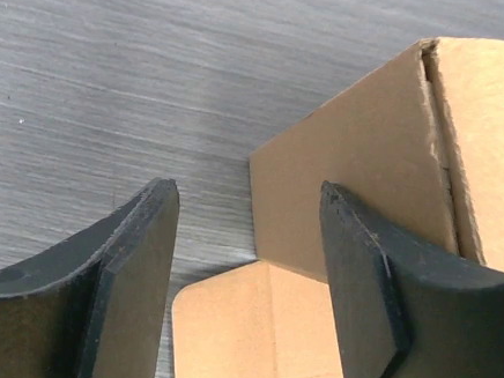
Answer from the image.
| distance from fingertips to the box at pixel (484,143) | 0.074 m. |
